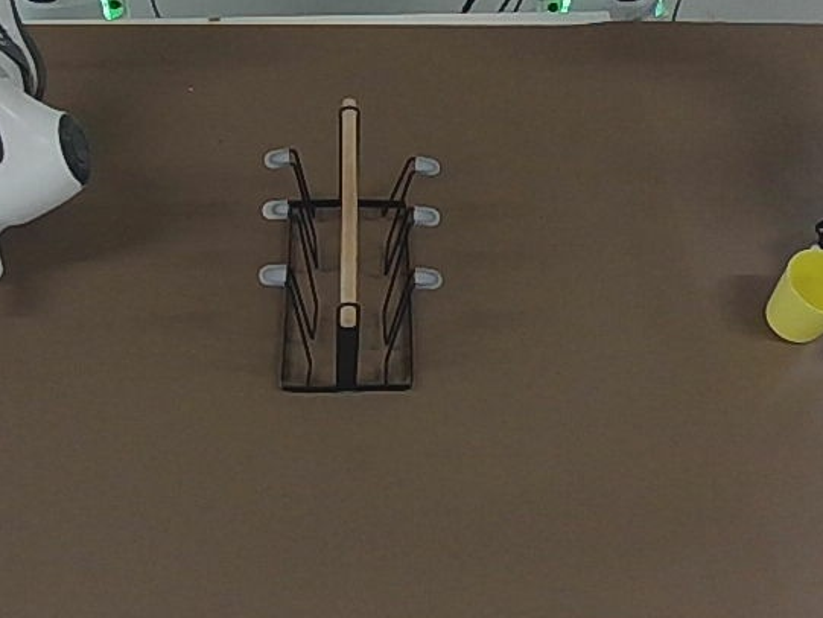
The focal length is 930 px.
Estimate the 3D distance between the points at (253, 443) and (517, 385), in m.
0.273
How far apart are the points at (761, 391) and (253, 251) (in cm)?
54.9
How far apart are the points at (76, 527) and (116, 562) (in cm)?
5.1
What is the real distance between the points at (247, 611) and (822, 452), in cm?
57.0
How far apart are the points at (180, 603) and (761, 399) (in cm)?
59.8
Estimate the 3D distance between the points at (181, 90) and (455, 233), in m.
0.392
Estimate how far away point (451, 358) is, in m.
0.966
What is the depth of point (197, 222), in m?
1.056
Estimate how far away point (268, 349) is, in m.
0.967
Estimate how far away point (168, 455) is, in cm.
90.0
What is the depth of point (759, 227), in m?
1.067
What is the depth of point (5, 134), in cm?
85.1
